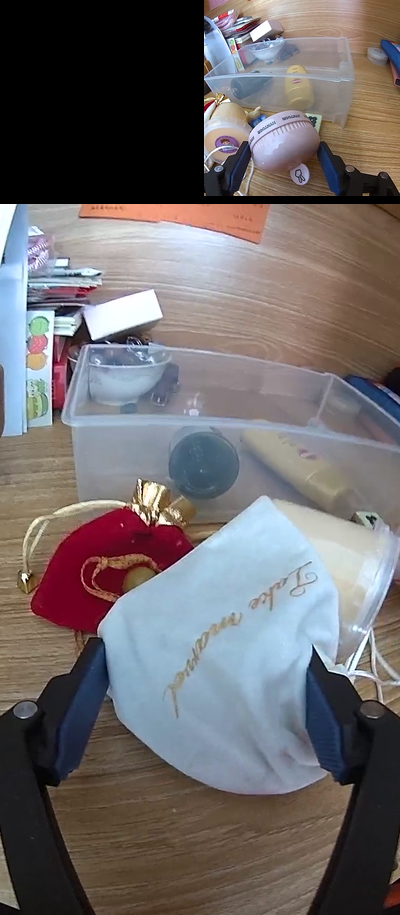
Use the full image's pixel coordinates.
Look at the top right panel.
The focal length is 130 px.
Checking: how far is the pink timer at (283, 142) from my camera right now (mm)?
87 millimeters
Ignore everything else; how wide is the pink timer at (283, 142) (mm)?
55 millimeters
